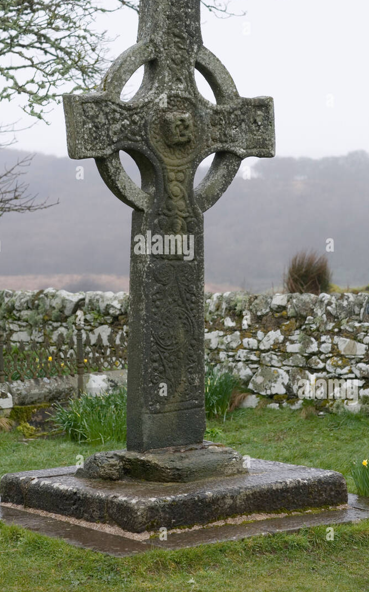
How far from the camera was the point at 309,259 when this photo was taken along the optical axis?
1295 centimetres

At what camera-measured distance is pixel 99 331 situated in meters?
13.4

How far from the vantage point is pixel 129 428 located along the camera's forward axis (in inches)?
235

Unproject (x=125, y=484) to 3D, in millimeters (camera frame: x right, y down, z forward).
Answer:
(-409, 1301, 5763)

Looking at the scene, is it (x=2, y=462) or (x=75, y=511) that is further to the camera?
(x=2, y=462)

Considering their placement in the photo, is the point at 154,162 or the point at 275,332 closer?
the point at 154,162

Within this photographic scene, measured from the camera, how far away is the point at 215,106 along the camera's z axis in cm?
631

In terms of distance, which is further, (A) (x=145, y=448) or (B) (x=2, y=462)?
(B) (x=2, y=462)

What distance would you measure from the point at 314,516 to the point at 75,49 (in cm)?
825

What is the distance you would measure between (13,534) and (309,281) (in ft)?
27.2

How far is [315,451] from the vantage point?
29.3 feet

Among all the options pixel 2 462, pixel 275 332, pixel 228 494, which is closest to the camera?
pixel 228 494

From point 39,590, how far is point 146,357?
72.2 inches

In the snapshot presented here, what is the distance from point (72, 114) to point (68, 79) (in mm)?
6109

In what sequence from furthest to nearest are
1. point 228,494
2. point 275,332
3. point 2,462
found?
point 275,332 > point 2,462 > point 228,494

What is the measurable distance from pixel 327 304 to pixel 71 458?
4011mm

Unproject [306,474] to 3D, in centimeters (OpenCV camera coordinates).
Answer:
(88, 129, 605)

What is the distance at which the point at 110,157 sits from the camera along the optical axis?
18.9 ft

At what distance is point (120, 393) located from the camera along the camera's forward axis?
10.4 meters

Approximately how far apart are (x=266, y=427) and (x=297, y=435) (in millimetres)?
502

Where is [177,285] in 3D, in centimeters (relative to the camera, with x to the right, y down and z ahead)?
(-5, -8, 595)

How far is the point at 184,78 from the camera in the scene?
608cm

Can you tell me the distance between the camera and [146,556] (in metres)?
4.82
